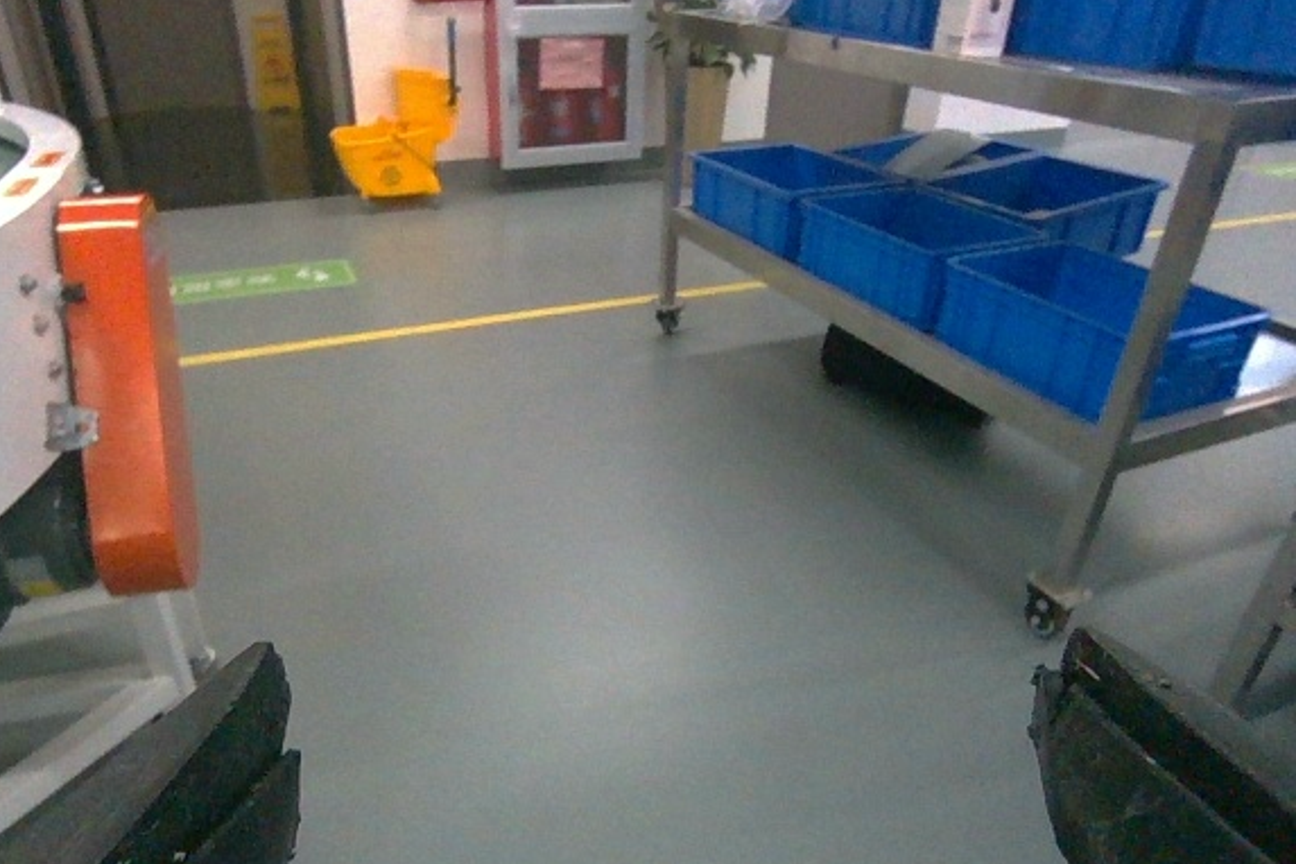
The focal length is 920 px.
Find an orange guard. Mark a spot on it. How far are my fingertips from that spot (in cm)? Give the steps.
Where the fingertips would meet: at (672, 677), depth ≈ 10.0 cm
Orange guard: at (127, 392), depth ≈ 99.2 cm
Forward = object depth − fingertip depth = 99.2 − 10.0 = 89.2 cm
Right of the fingertips ≈ -51.4 cm
Down from the fingertips ≈ -10.8 cm
Straight-line distance = √(forward² + right² + down²) = √(89.2² + (-51.4)² + (-10.8)²) = 103.5 cm
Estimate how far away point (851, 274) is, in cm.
200.3
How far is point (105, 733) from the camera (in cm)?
122.2
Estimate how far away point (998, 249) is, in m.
1.856
